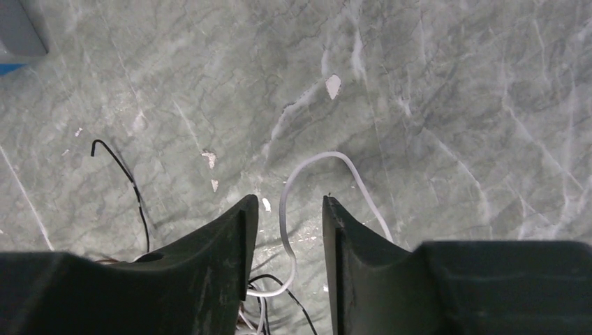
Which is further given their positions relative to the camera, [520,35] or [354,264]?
[520,35]

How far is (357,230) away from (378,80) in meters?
0.082

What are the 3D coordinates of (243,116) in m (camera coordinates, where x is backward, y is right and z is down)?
(-0.160, -0.030, -0.026)

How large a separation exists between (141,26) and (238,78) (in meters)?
0.054

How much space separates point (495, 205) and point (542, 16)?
0.091 m

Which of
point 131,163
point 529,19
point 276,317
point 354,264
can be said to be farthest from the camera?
point 276,317

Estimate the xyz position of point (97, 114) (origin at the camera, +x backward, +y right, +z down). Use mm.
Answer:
(-168, -114, -29)

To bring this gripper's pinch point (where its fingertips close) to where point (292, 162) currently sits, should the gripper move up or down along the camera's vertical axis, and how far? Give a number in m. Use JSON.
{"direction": "up", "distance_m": 0.021}

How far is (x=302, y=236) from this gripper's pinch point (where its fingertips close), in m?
0.038

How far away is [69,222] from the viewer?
195mm

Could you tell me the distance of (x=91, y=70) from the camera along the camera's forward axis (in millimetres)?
160

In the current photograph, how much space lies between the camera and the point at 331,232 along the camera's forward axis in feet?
0.338

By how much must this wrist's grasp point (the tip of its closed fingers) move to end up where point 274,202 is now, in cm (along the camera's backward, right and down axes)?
(-2.5, -1.0, 0.2)

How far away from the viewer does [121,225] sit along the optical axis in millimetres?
191

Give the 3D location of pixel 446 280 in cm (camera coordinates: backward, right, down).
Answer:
(-3.1, 1.5, 1.2)

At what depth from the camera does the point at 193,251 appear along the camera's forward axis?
0.257ft

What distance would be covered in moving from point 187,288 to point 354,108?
0.118 m

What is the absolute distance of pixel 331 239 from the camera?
99mm

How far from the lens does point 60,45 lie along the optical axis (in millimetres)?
158

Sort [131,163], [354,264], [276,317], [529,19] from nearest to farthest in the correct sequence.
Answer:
[354,264], [529,19], [131,163], [276,317]

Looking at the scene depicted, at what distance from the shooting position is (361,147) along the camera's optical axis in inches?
6.23

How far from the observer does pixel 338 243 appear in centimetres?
8.8

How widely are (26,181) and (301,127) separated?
0.178 metres

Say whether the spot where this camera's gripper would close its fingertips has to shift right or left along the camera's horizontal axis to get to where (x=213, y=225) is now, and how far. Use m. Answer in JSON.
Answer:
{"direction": "left", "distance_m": 0.024}

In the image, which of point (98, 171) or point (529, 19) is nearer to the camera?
point (529, 19)

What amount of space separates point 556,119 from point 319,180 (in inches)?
4.66

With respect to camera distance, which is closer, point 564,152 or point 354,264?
point 354,264
